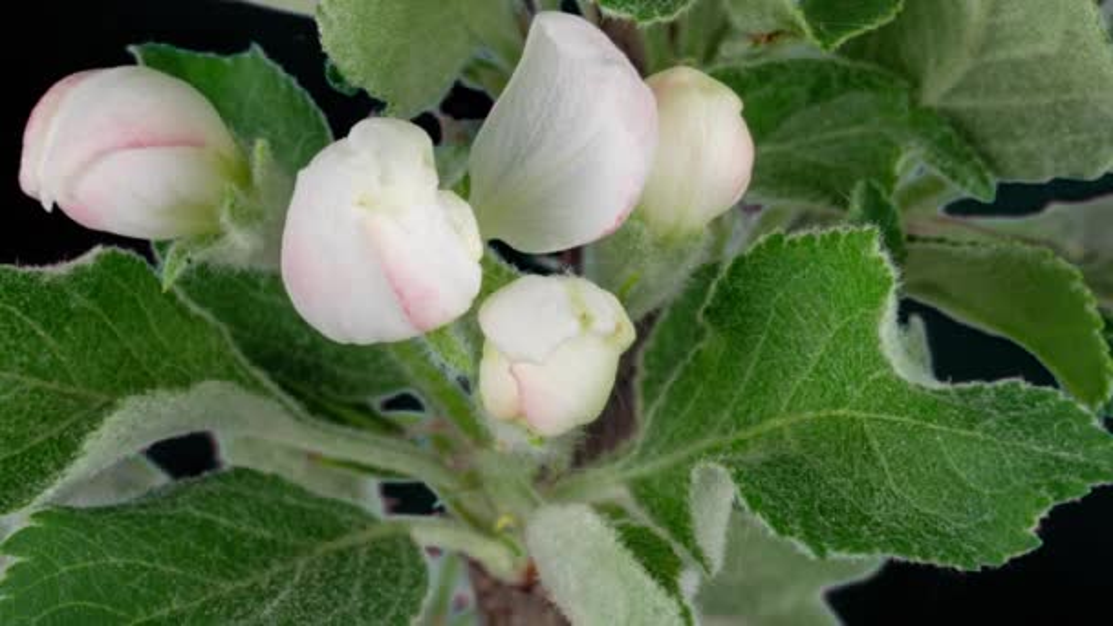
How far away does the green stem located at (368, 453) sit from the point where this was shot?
Approximately 0.207 m.
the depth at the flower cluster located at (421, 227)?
Approximately 0.163 m.
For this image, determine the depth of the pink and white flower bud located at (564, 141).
Approximately 0.172 m.
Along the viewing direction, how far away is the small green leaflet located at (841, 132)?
Approximately 0.206 m.
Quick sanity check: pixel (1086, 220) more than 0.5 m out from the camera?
No.
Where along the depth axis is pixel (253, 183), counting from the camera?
Approximately 0.187 m.
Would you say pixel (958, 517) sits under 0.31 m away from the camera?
Yes.
